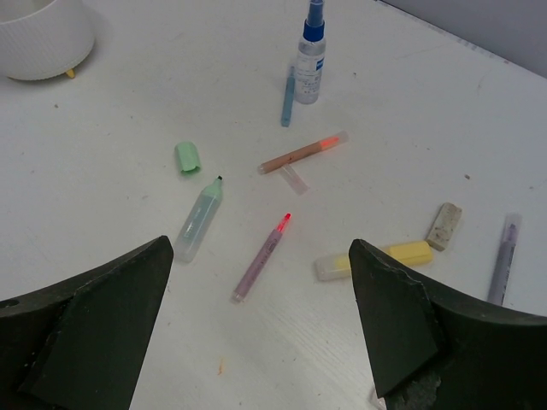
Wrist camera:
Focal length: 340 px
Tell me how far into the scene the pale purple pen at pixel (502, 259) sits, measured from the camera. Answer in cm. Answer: 33.8 cm
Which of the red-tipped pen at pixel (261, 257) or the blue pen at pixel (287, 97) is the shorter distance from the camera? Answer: the red-tipped pen
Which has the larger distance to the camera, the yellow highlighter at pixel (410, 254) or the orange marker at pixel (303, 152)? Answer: the orange marker
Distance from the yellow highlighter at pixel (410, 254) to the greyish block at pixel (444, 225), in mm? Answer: 57 mm
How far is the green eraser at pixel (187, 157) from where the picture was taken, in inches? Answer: 15.1 in
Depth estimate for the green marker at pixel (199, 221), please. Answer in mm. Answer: 351 mm
